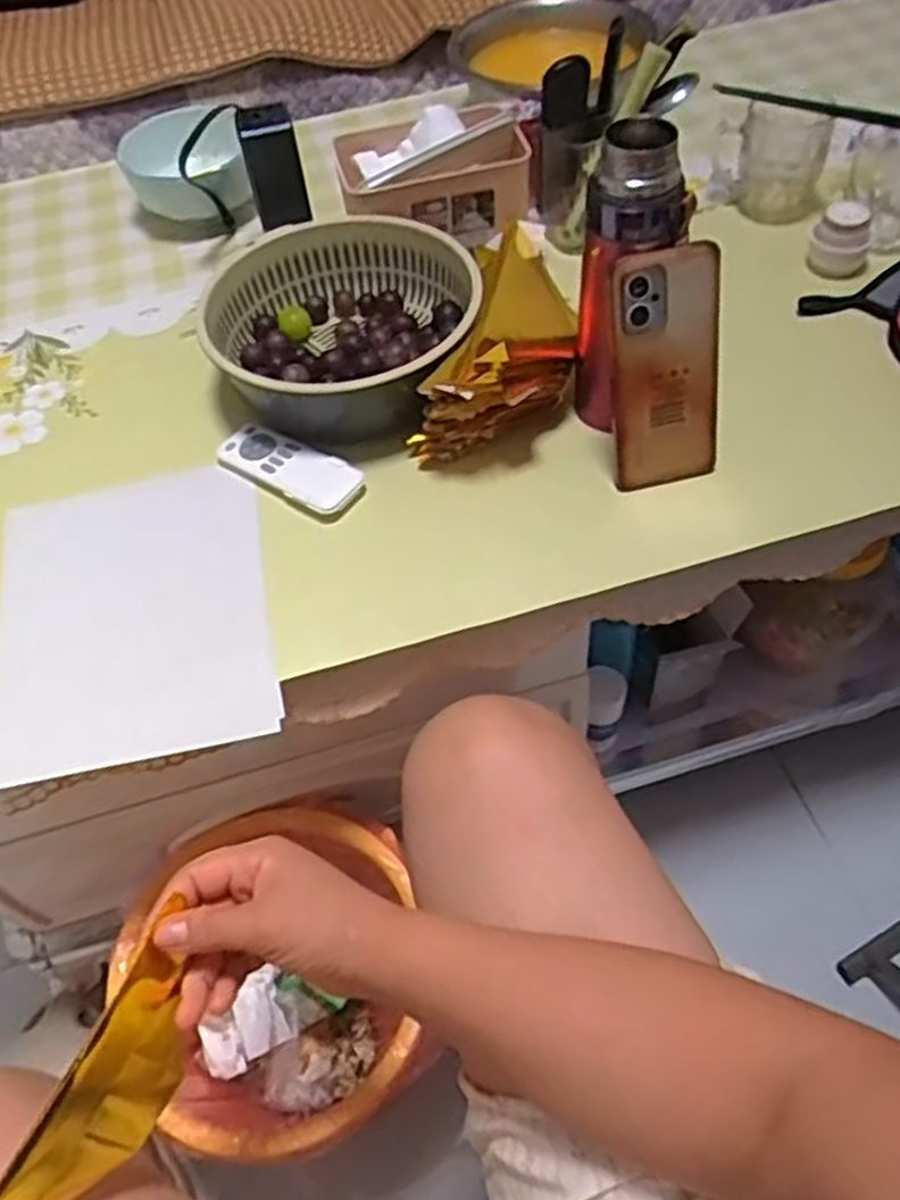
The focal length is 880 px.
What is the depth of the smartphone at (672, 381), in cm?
60.5
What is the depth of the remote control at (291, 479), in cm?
68.5
